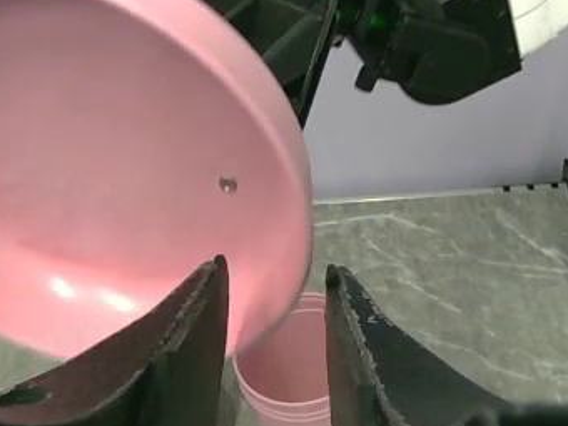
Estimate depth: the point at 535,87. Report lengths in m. Roughly 0.763 m.
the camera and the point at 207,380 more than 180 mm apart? No.
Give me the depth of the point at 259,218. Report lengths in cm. Roughly 15.6 cm.
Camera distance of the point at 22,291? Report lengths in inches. Roughly 7.2 in.
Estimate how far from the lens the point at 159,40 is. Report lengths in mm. Roughly 133 mm.
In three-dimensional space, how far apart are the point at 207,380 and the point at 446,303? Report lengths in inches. Roughly 23.9 in.
